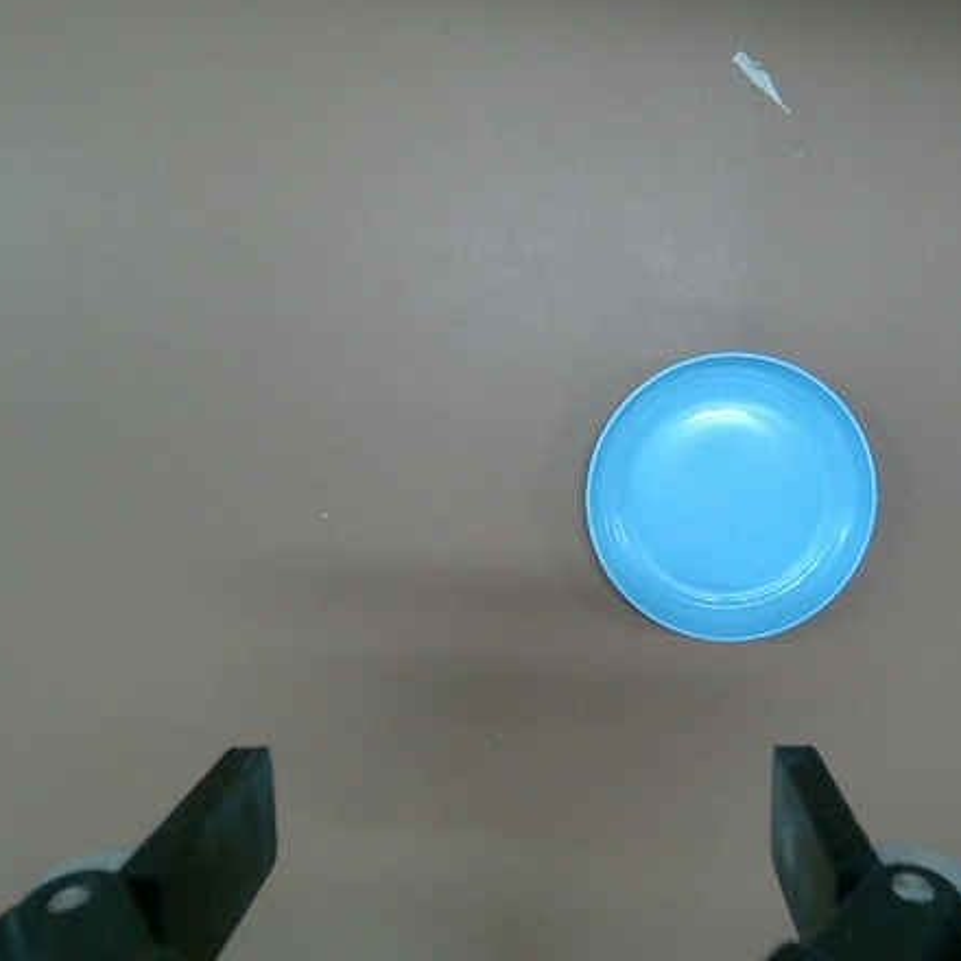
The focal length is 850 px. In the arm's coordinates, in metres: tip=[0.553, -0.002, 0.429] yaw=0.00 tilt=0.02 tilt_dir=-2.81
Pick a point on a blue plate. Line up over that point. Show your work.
Blue plate: pixel (730, 479)
Where the gripper would land: (575, 477)
Error right in the picture ≈ 0.108 m
Error up in the picture ≈ -0.003 m
Picture right, in the arm's axes = (cos(yaw), sin(yaw)) = (cos(0.00), sin(0.00)) = (1.000, 0.000)
Picture up, in the arm's axes = (-sin(yaw), cos(yaw)) = (0.000, 1.000)
Move = error right × picture right + error up × picture up = 0.108 × (1.000, 0.000) + (-0.003) × (0.000, 1.000) = (0.108, -0.003) m
Goal = tip + move = (0.553, -0.002) + (0.108, -0.003) = (0.661, -0.005) m
Distance to move = √(0.108² + (-0.003)²) = 0.108 m
Lined up already (within 0.02 m)? 0.108 ≥ 0.02, so no
